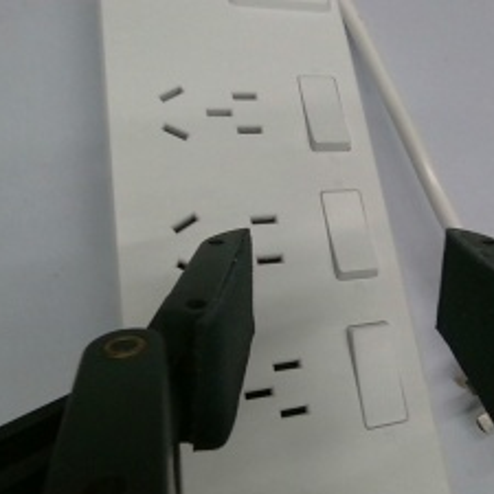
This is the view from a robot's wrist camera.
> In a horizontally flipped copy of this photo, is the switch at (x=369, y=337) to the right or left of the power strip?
Left.
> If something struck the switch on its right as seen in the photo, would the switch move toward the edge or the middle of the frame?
The middle.
